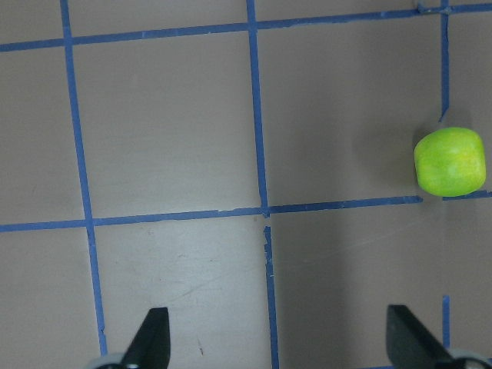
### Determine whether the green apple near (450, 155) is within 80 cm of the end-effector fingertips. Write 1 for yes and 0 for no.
1

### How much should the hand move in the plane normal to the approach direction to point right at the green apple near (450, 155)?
right by 21.5 cm and up by 6.4 cm

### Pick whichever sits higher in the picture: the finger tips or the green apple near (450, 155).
the green apple near (450, 155)

